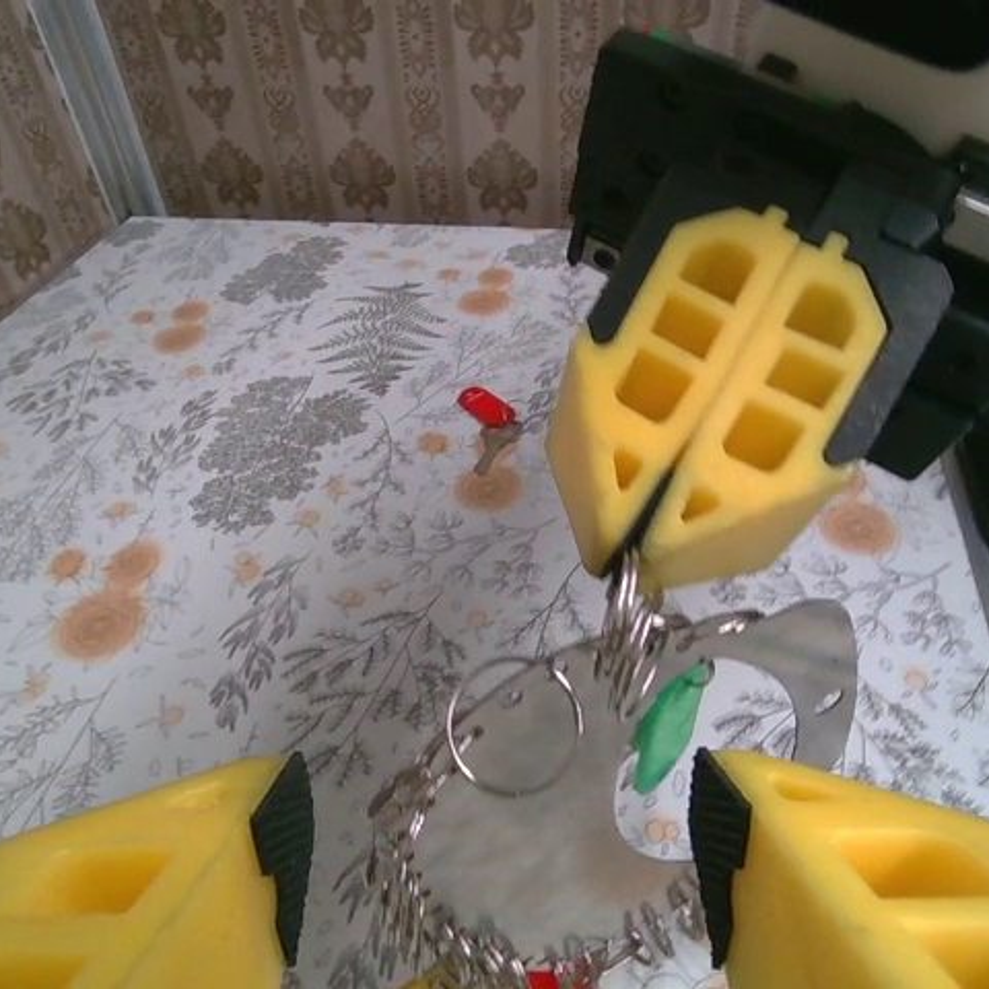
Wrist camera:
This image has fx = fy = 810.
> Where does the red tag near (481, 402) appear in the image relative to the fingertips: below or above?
Above
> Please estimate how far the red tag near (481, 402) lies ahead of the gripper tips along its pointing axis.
0.427 m
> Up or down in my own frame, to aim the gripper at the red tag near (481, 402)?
Down
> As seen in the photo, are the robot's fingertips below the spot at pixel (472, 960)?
Nope
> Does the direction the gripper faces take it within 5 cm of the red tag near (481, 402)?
Nope
